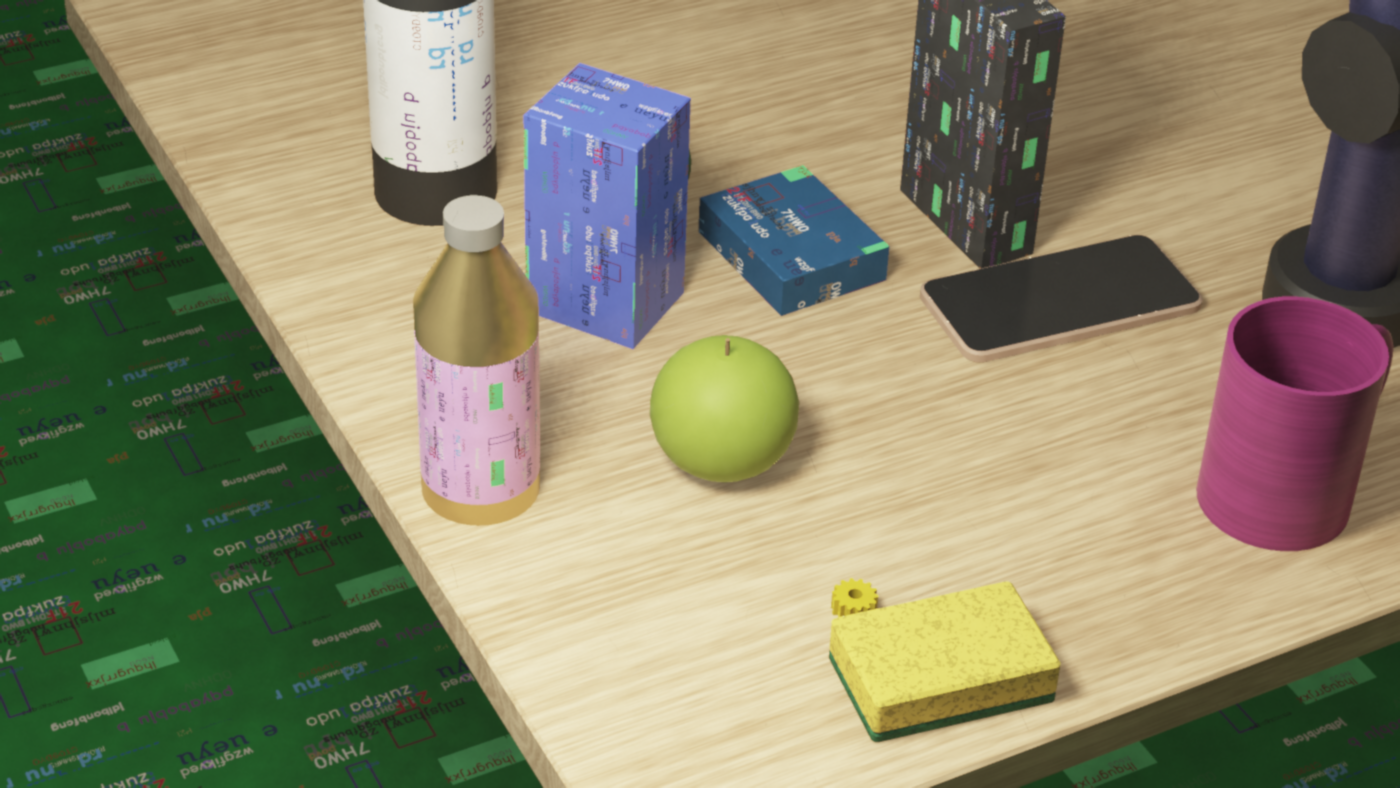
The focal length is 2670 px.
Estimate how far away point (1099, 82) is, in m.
1.769
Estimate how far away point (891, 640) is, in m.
1.315
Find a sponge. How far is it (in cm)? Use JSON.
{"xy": [943, 661], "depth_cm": 130.5}
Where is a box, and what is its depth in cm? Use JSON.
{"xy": [606, 203], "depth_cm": 147.7}
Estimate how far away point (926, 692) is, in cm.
128.9
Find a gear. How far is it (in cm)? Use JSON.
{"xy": [853, 598], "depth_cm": 137.2}
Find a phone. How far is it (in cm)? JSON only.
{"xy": [1059, 298], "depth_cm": 157.0}
